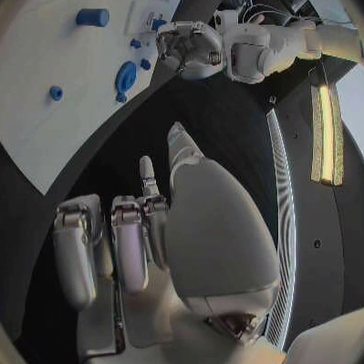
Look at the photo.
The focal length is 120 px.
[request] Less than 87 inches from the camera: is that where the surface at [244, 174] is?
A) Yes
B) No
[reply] A
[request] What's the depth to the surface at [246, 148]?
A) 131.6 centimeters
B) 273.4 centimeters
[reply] A
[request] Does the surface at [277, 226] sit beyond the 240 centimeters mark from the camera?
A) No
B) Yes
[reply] A
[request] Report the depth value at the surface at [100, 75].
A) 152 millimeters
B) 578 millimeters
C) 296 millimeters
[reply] A
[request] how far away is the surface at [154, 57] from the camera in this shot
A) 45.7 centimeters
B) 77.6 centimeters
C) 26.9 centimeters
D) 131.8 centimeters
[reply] C
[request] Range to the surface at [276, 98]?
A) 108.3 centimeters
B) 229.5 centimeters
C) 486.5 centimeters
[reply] B
